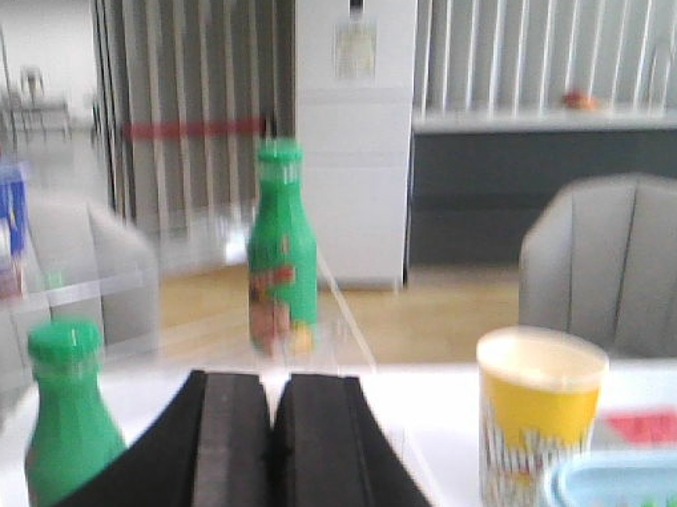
width of the green bottle at x=281, y=246	6.1 cm.
the green bottle at x=281, y=246 size along longest axis	18.9 cm.
the green bottle at x=281, y=246 observed depth	56.8 cm.
